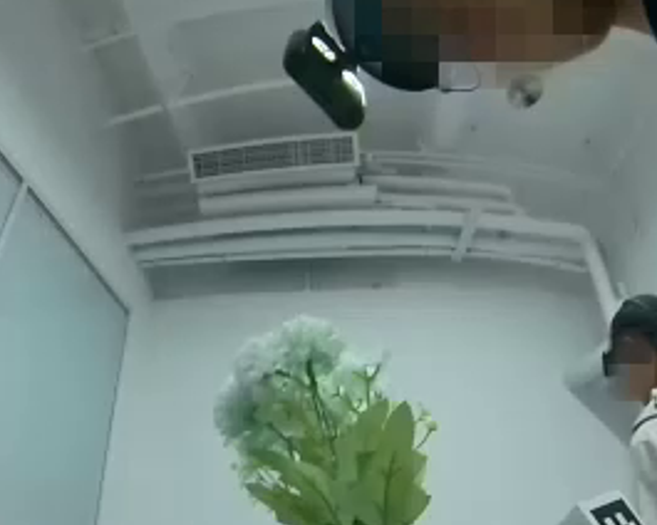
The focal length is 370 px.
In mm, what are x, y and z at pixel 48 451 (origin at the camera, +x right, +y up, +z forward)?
(-1084, -710, 1060)

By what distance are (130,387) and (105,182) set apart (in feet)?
3.816

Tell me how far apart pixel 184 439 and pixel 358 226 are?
1563mm

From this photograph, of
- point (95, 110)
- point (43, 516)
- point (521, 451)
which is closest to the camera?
point (43, 516)

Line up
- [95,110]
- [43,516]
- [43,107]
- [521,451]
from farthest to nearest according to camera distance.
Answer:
1. [521,451]
2. [95,110]
3. [43,107]
4. [43,516]

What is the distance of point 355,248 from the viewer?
2.374 meters

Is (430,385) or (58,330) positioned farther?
(430,385)

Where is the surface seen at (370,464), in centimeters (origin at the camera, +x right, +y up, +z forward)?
(2.7, -9.9, 18.0)

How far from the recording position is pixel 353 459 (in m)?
0.182

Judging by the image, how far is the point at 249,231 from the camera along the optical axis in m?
2.239

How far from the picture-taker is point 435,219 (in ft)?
7.525

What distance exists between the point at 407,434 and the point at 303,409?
6.9cm

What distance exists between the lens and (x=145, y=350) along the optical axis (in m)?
2.002

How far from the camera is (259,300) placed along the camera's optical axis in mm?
2366

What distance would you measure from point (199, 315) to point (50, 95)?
145.2 cm

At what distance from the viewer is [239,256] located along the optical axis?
225.3 centimetres

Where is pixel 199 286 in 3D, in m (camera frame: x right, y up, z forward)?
(-0.816, -0.126, 2.381)

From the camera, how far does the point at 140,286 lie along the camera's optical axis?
2143 millimetres

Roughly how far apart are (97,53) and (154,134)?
555 mm

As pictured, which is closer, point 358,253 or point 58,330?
point 58,330

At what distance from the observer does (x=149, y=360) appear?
1963mm

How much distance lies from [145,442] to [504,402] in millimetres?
2098

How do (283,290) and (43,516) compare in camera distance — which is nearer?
(43,516)
